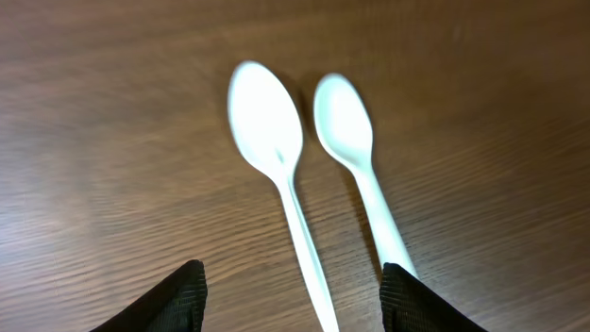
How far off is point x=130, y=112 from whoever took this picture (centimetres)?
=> It's about 16.8 cm away.
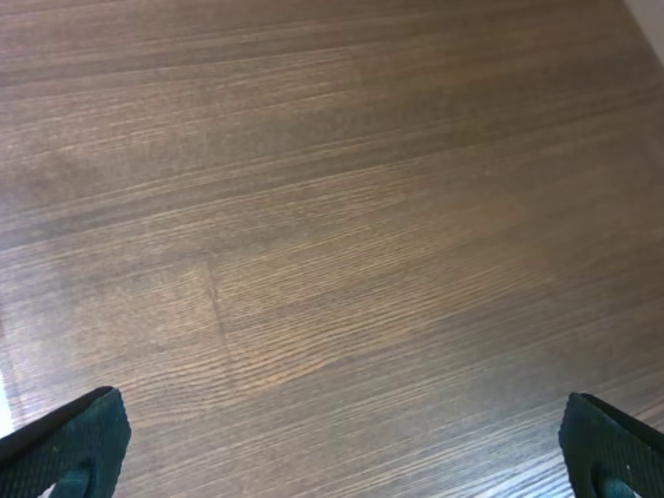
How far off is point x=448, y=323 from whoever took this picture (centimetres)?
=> It's about 34.4 cm away.
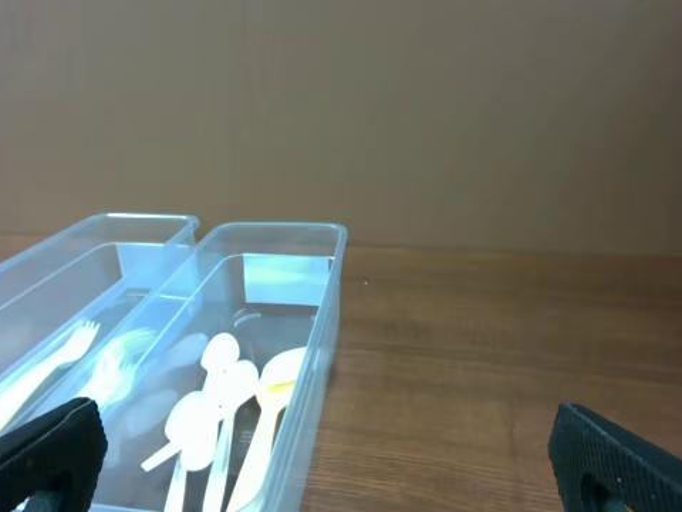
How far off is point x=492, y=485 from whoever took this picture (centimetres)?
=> It's about 29.8 cm away.
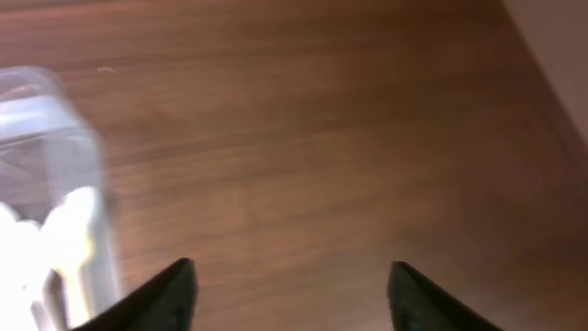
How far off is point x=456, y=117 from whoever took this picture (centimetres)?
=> It's about 41.3 cm away.
